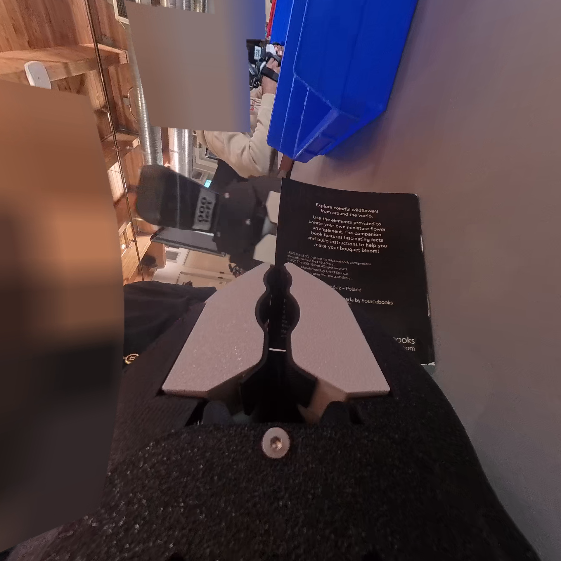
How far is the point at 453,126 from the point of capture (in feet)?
0.514

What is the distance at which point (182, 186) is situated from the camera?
7.59 inches

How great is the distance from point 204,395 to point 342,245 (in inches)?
4.72

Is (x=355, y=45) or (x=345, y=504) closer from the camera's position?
(x=345, y=504)

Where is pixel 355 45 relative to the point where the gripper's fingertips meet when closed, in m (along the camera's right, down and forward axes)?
(0.071, -0.207, 0.071)

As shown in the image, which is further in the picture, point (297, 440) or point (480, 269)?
point (480, 269)

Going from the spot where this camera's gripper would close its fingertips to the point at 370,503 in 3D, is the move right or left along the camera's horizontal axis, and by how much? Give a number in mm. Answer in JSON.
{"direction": "right", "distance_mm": 18}

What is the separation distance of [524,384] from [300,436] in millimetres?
109

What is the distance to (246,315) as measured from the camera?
90mm

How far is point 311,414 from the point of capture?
23.7cm

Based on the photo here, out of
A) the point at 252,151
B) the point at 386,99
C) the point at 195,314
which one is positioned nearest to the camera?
the point at 195,314

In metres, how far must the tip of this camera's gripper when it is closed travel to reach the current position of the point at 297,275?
0.033

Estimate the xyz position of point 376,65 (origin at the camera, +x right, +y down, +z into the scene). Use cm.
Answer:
(9.2, -20.5, 22.5)

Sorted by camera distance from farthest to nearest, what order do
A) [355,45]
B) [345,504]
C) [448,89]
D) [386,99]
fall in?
[386,99]
[355,45]
[448,89]
[345,504]

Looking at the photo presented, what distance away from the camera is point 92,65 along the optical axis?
314.0 cm

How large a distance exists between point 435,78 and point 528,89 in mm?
87

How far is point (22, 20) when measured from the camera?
2.527 m

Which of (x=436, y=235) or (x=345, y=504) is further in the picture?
(x=436, y=235)

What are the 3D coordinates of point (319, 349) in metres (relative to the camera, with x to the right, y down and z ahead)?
(0.013, 0.022, 0.076)

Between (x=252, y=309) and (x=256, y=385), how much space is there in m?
0.030

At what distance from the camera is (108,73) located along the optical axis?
379.6 cm

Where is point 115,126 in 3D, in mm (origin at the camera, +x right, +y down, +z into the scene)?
(-3003, -2800, 4293)

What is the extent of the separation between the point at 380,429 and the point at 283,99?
47.3 centimetres

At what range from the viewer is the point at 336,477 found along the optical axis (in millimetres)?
45

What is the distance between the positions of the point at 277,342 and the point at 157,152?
577.1cm

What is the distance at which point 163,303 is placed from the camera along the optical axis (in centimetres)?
38.6

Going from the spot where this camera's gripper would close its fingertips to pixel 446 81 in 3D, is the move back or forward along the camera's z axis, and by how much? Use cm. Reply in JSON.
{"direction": "forward", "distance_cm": 2.4}
